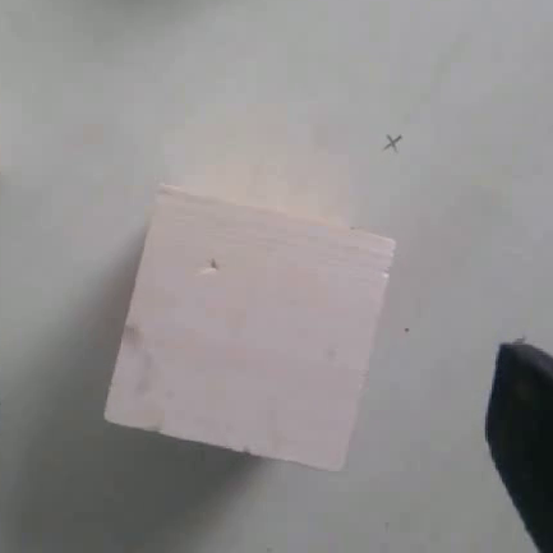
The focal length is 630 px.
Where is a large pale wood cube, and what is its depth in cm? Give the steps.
Position in the image: (248, 341)
Edge pixels: (132, 302), (370, 357)
Size in pixels = sqrt((370 - 132)^2 + (357 - 302)^2) = 244 px
Actual size ≈ 7.9 cm
Distance = focal length * actual size / size in pixels = 630 * 7.9 / 244 = 20.4 cm
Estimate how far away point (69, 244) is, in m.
0.28
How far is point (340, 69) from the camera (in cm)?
28.2
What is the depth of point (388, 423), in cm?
28.3
